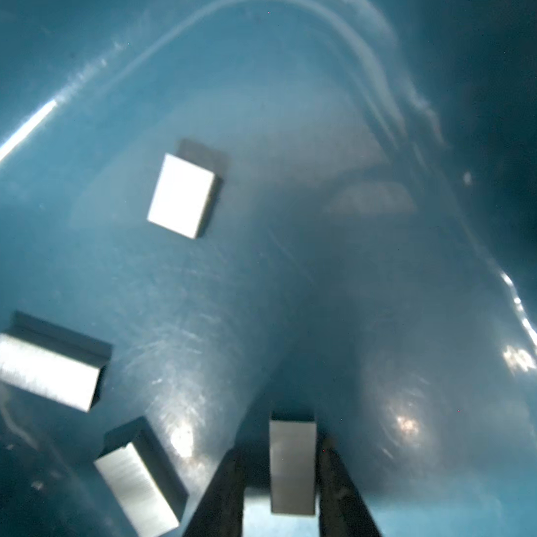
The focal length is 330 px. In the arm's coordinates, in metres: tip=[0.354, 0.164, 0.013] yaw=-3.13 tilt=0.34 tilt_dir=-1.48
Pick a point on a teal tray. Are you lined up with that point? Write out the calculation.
Teal tray: at (389, 297)
Going straight down, the gripper lands at: (278, 467)
Offset right in the picture: about 0.030 m
Offset up in the picture: about 0.047 m
Picture right, in the arm's axes = (cos(yaw), sin(yaw)) = (cos(-3.13), sin(-3.13)) = (-1.000, -0.012)
Picture up, in the arm's axes = (-sin(yaw), cos(yaw)) = (0.012, -1.000)
Move = offset right * picture right + offset up * picture up = 0.030 * (-1.000, -0.012) + 0.047 * (0.012, -1.000) = (-0.029, -0.047) m
Goal = tip + move = (0.354, 0.164) + (-0.029, -0.047) = (0.325, 0.117) m
Distance to move = sqrt((-0.029)^2 + (-0.047)^2) = 0.055 m
Lined up (within 0.02 m)? 0.055 >= 0.02, so no
